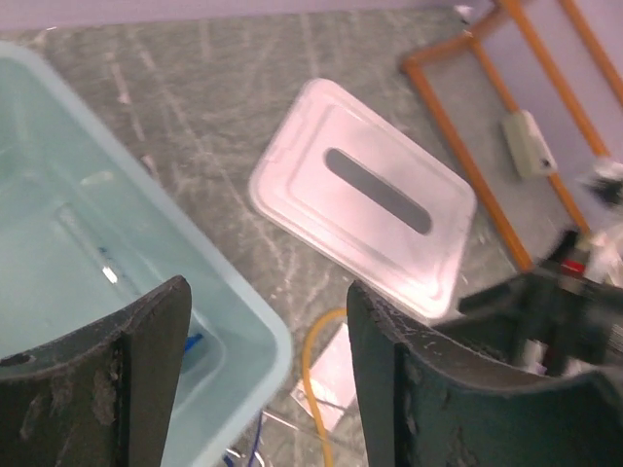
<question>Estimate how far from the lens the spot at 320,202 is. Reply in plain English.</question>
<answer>19.1 inches or so.</answer>
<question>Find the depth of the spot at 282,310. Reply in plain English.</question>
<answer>I'd say 17.5 inches.</answer>
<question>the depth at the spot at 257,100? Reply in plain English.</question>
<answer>Roughly 19.8 inches.</answer>
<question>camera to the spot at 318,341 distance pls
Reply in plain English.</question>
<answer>The depth is 17.8 inches.</answer>
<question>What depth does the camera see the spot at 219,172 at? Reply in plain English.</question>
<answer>Roughly 17.9 inches.</answer>
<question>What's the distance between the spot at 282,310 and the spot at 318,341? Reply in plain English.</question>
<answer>I get 2.0 inches.</answer>
